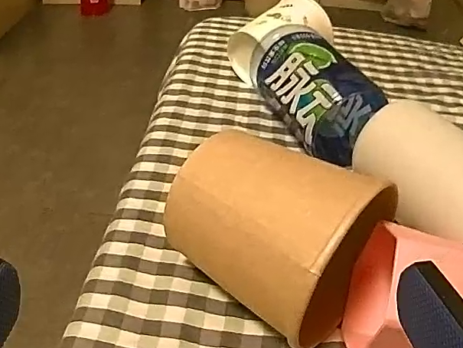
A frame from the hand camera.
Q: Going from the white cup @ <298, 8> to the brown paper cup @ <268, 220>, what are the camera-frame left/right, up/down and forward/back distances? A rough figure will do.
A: 6 cm to the left, then 15 cm down, then 23 cm back
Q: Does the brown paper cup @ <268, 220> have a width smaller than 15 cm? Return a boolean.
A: True
